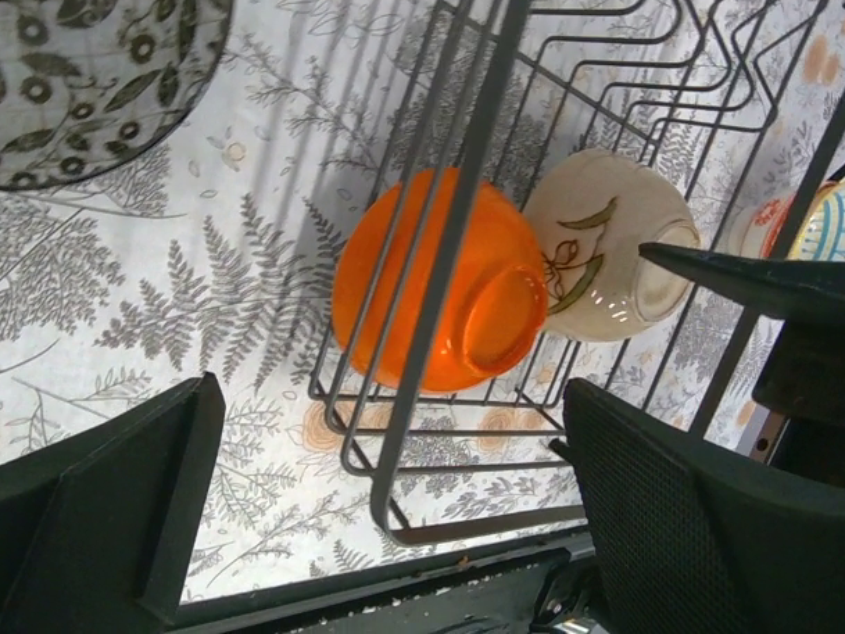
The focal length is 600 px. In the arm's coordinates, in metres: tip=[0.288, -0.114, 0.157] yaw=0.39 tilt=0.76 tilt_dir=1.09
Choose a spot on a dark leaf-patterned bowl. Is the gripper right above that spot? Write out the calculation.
Dark leaf-patterned bowl: at (15, 65)
Where the gripper would land: (191, 240)
Error right in the picture ≈ -0.053 m
Error up in the picture ≈ 0.073 m
Picture right, in the arm's axes = (cos(yaw), sin(yaw)) = (cos(0.39), sin(0.39)) = (0.925, 0.380)
Picture up, in the arm's axes = (-sin(yaw), cos(yaw)) = (-0.380, 0.925)
Move = error right · picture right + error up · picture up = -0.053 · (0.925, 0.380) + 0.073 · (-0.380, 0.925) = (-0.077, 0.047) m
Goal = tip + move = (0.288, -0.114) + (-0.077, 0.047) = (0.211, -0.067) m
Distance to move = √((-0.077)² + 0.047²) = 0.090 m
Lined up (within 0.02 m)? 0.090 ≥ 0.02, so no
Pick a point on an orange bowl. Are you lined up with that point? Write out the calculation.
Orange bowl: at (498, 301)
Where the gripper would land: (191, 240)
Error right in the picture ≈ 0.107 m
Error up in the picture ≈ -0.028 m
Picture right, in the arm's axes = (cos(yaw), sin(yaw)) = (cos(0.39), sin(0.39)) = (0.925, 0.380)
Picture up, in the arm's axes = (-sin(yaw), cos(yaw)) = (-0.380, 0.925)
Move = error right · picture right + error up · picture up = 0.107 · (0.925, 0.380) + (-0.028) · (-0.380, 0.925) = (0.110, 0.015) m
Goal = tip + move = (0.288, -0.114) + (0.110, 0.015) = (0.398, -0.099) m
Distance to move = √(0.110² + 0.015²) = 0.111 m
Lined up (within 0.02 m)? 0.111 ≥ 0.02, so no
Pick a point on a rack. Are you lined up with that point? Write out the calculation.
Rack: at (451, 242)
Where the gripper would land: (191, 240)
Error right in the picture ≈ 0.053 m
Error up in the picture ≈ 0.017 m
Picture right, in the arm's axes = (cos(yaw), sin(yaw)) = (cos(0.39), sin(0.39)) = (0.925, 0.380)
Picture up, in the arm's axes = (-sin(yaw), cos(yaw)) = (-0.380, 0.925)
Move = error right · picture right + error up · picture up = 0.053 · (0.925, 0.380) + 0.017 · (-0.380, 0.925) = (0.043, 0.036) m
Goal = tip + move = (0.288, -0.114) + (0.043, 0.036) = (0.331, -0.078) m
Distance to move = √(0.043² + 0.036²) = 0.056 m
Lined up (within 0.02 m)? 0.056 ≥ 0.02, so no
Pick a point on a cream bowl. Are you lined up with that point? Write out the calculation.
Cream bowl: at (604, 246)
Where the gripper would land: (191, 240)
Error right in the picture ≈ 0.189 m
Error up in the picture ≈ -0.018 m
Picture right, in the arm's axes = (cos(yaw), sin(yaw)) = (cos(0.39), sin(0.39)) = (0.925, 0.380)
Picture up, in the arm's axes = (-sin(yaw), cos(yaw)) = (-0.380, 0.925)
Move = error right · picture right + error up · picture up = 0.189 · (0.925, 0.380) + (-0.018) · (-0.380, 0.925) = (0.182, 0.055) m
Goal = tip + move = (0.288, -0.114) + (0.182, 0.055) = (0.470, -0.059) m
Distance to move = √(0.182² + 0.055²) = 0.190 m
Lined up (within 0.02 m)? 0.190 ≥ 0.02, so no
